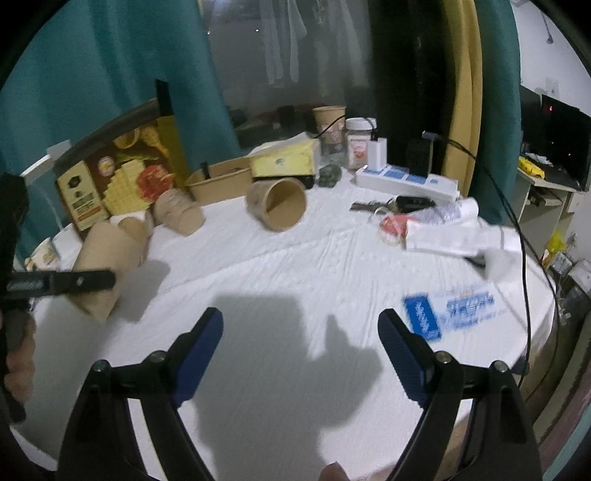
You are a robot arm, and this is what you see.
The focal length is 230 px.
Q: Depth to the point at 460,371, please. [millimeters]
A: 56 millimeters
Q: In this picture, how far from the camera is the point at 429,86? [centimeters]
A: 59.2 centimeters
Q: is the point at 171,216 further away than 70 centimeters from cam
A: No
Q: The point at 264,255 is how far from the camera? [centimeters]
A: 29.1 centimeters
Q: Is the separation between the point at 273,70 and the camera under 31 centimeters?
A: No
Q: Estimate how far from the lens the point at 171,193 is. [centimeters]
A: 36.5 centimeters
